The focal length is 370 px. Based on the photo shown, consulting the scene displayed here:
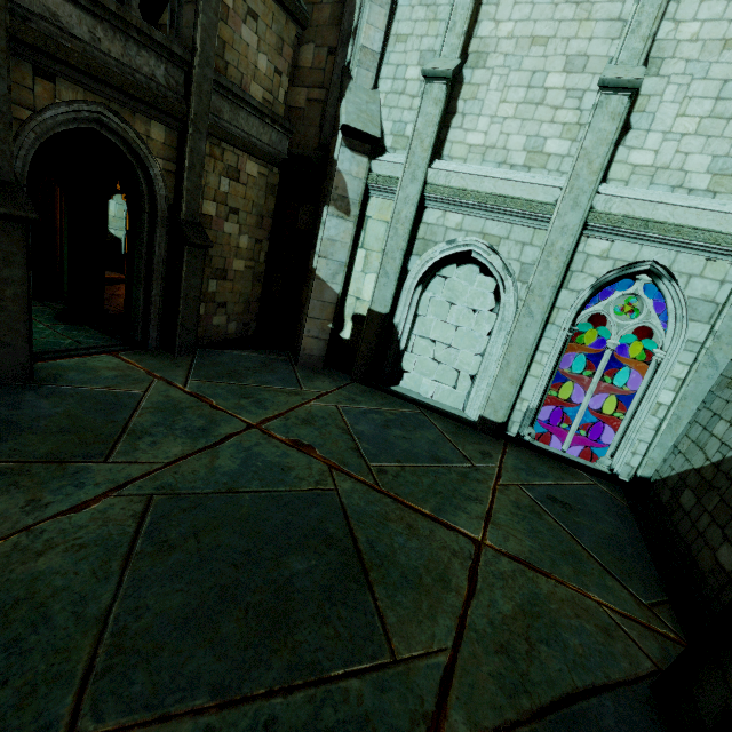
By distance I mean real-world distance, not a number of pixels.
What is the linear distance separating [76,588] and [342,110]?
365 inches

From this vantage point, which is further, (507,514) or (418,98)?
(418,98)

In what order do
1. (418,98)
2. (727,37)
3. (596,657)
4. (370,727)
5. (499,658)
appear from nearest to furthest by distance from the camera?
(370,727), (499,658), (596,657), (727,37), (418,98)

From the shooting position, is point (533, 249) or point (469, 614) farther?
point (533, 249)

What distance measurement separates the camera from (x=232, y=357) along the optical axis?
9344 mm

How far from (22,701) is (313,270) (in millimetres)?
8243

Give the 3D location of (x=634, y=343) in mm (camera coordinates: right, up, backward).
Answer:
(5593, 465, -7633)

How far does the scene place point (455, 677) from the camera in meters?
3.22

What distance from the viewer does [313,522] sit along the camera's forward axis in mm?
4586

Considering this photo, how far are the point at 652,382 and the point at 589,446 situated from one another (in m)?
1.88

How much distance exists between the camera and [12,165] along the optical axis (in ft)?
17.1

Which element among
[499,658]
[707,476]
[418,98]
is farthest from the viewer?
[418,98]

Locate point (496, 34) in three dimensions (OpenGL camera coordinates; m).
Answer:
(2.75, 6.94, -7.68)

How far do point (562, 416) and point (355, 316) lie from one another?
221 inches

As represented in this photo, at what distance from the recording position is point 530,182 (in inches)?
292

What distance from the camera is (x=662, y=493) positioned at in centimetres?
661

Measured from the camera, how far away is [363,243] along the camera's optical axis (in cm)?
938

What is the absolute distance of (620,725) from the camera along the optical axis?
3178 millimetres

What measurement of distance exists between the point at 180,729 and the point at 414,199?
350 inches

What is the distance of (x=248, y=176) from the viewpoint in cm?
905

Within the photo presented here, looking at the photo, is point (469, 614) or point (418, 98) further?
point (418, 98)

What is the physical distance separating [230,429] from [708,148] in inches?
383

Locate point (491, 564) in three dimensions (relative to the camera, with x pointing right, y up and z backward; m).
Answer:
(1.59, -2.51, -4.63)
